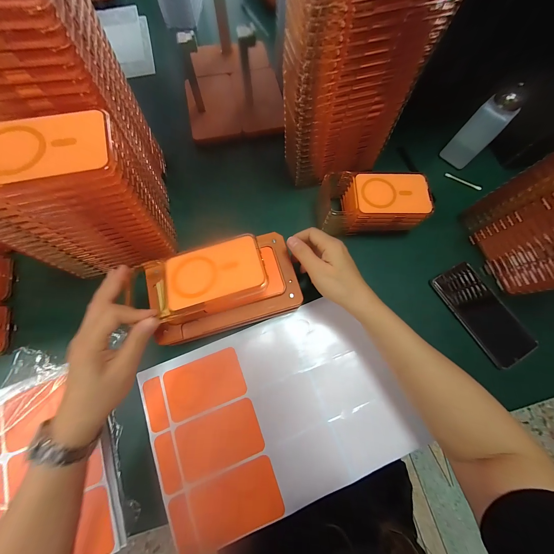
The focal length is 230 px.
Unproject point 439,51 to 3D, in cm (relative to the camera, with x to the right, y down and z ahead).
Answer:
(32.6, -45.3, 46.8)

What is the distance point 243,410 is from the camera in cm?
33.2

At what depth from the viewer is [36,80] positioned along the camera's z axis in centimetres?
20.4

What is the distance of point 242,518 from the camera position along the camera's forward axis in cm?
29.3

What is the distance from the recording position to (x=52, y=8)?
0.584 feet

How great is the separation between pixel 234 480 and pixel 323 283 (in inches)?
10.96

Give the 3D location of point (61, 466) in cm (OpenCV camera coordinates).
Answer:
(-19.6, 17.2, 21.2)

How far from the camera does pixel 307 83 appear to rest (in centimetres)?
28.9

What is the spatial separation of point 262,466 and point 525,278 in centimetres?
46.4

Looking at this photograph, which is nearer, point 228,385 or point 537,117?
point 228,385

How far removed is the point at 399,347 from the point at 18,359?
49.9 cm

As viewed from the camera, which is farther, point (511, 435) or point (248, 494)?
point (248, 494)

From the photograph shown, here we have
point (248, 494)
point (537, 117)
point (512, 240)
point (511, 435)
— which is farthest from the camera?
point (537, 117)

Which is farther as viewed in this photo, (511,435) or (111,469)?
(111,469)

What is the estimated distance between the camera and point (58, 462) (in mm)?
210

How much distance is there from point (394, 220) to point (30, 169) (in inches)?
16.89

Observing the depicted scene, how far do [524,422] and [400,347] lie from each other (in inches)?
53.01

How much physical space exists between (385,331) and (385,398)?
12.9cm

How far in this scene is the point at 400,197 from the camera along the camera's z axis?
363 mm

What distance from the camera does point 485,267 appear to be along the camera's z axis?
40.1cm

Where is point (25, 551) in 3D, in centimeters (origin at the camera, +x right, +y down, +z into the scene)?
(-21.0, 23.0, 19.5)

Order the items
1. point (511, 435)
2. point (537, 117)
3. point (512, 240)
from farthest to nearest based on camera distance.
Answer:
point (537, 117), point (512, 240), point (511, 435)

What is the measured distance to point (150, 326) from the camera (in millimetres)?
251
